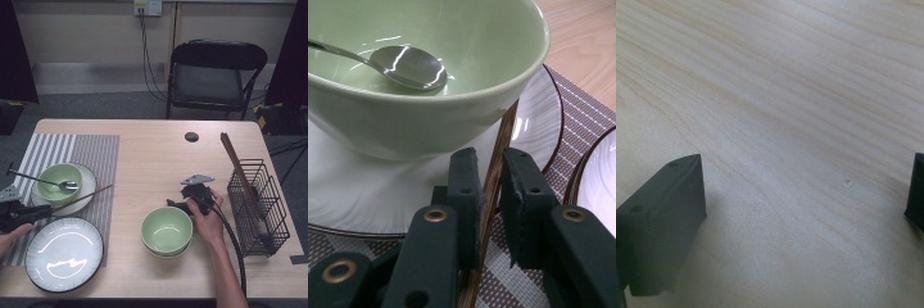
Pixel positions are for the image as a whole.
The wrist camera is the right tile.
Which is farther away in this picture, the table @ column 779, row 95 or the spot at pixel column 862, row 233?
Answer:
the table @ column 779, row 95
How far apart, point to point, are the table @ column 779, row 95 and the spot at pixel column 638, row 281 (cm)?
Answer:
Roughly 9.5 centimetres in a straight line.
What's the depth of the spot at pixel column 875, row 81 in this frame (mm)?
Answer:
It's about 133 millimetres away.
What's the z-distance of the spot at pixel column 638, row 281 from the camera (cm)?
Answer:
About 6.0 centimetres from the camera.
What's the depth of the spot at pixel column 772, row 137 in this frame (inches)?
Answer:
The depth is 4.7 inches.
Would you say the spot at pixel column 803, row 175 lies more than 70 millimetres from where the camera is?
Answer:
yes
